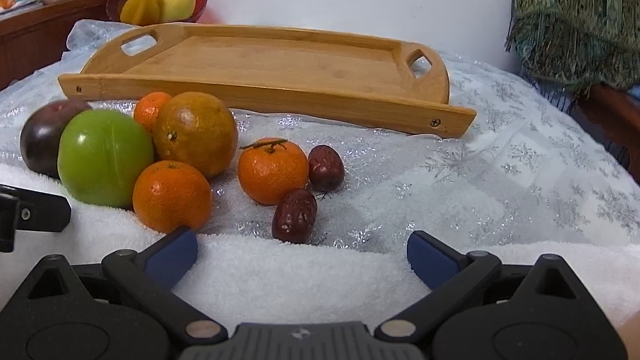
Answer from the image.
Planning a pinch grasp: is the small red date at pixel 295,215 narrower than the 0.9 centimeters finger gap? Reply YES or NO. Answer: NO
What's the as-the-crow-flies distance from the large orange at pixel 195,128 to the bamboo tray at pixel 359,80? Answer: approximately 20.1 centimeters
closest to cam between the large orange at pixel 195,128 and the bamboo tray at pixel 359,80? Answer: the large orange
